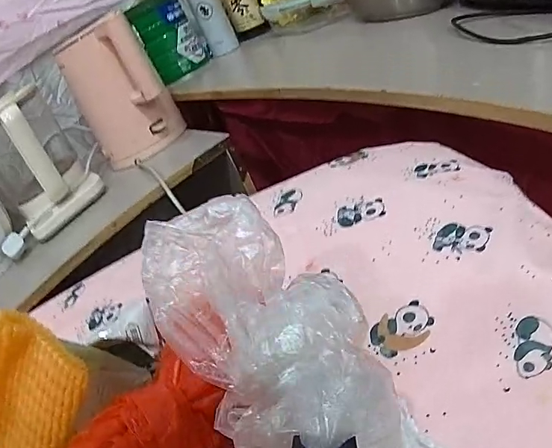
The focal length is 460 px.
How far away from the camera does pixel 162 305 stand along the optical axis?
0.529ft

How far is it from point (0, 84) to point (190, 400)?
849 mm

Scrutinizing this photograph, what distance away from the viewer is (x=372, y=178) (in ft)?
1.171

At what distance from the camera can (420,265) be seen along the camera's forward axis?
26.4 centimetres

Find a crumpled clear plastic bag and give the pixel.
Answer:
(261, 328)

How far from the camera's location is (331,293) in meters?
0.143

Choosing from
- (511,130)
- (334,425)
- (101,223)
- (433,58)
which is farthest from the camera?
(101,223)

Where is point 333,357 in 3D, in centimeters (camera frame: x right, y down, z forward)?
(1.6, 3.7, 12.5)

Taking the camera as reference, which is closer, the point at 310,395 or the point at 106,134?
the point at 310,395

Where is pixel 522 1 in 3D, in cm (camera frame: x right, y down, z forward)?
(33.0, -34.3, 54.4)

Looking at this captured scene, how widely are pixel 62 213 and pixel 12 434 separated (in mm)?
545

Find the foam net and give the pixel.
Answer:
(12, 418)

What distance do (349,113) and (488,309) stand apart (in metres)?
0.364

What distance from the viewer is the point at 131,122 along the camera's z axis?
2.347 ft

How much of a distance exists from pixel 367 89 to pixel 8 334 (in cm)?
39.8

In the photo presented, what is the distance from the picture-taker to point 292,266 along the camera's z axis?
1.026 feet

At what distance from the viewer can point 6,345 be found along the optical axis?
0.579 feet

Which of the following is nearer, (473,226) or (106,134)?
(473,226)

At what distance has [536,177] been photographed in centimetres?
44.4
